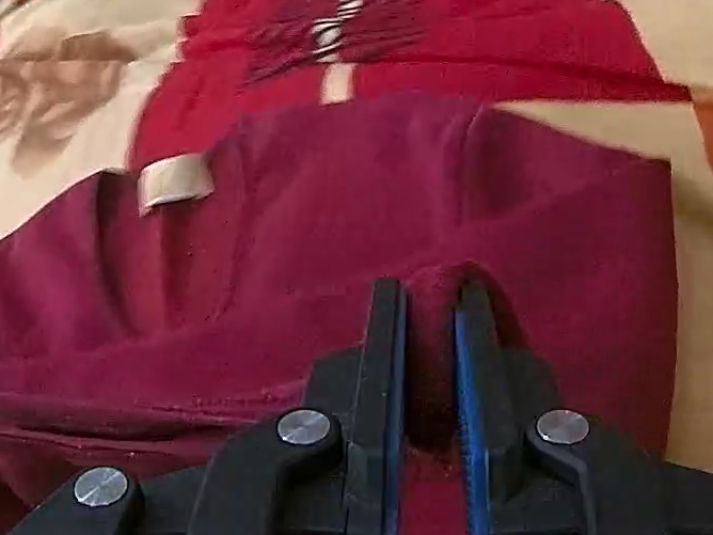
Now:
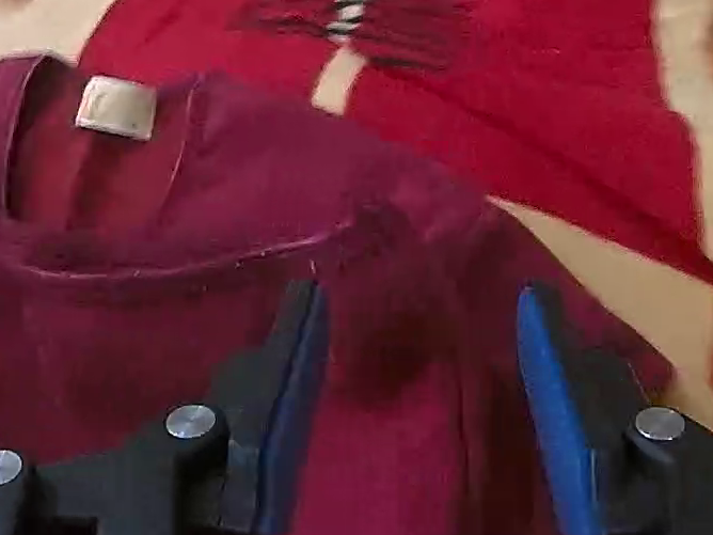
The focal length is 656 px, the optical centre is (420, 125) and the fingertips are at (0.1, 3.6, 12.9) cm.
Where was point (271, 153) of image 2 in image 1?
[310, 154]
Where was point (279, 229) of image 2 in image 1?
[337, 199]
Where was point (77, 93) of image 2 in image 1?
[135, 188]
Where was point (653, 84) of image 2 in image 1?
out of view
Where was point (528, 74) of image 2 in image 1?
[484, 20]
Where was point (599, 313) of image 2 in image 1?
[599, 153]
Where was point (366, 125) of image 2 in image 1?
[374, 96]
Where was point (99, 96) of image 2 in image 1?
[160, 175]
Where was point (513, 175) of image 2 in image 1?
[499, 87]
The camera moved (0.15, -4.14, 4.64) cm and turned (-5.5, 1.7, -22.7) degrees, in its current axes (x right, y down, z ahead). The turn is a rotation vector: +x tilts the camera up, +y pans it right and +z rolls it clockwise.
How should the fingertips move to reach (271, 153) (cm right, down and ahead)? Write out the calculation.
In image 1: (310, 154)
Lens distortion: small
Without the rotation = (310, 154) rotated by (5.5, -1.7, 22.7) degrees = (300, 44)
Disparity in y = 44 - 153 = -109 px
Pixels from centre = 44 - 125 = -81 px
Depth = (focal length * move down - pixels from centre * move ahead) / disparity = (656 * (-4.14) - (-81) * 4.64) / (-109) = (-2715.84 - (-375.84)) / (-109) = -2340 / (-109) = 21.5 cm
Right of the camera = (x - centre x) * depth / focal length = (271 - 420) * 21.5 / 656 = -4.9 cm
Down from the camera = (y - centre y) * depth / focal length = (153 - 125) * 21.5 / 656 = 0.9 cm
Offset = (right, down, depth) - fingertips = (-4.9, 0.9, 21.5) - (0.1, 3.6, 12.9) = (-5.0, -2.7, 8.6) cm
Between the fingers? no
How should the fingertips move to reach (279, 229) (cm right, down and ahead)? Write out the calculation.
In image 1: (337, 199)
Lens distortion: small
Without the rotation = (337, 199) rotated by (5.5, -1.7, 22.7) degrees = (308, 96)
Disparity in y = 96 - 229 = -133 px
Pixels from centre = 96 - 125 = -29 px
Depth = (focal length * move down - pixels from centre * move ahead) / disparity = (656 * (-4.14) - (-29) * 4.64) / (-133) = (-2715.84 - (-134.56)) / (-133) = -2581.28 / (-133) = 19.4 cm
Right of the camera = (x - centre x) * depth / focal length = (279 - 420) * 19.4 / 656 = -4.2 cm
Down from the camera = (y - centre y) * depth / focal length = (229 - 125) * 19.4 / 656 = 3.1 cm
Offset = (right, down, depth) - fingertips = (-4.2, 3.1, 19.4) - (0.1, 3.6, 12.9) = (-4.3, -0.5, 6.5) cm
Between the fingers? no
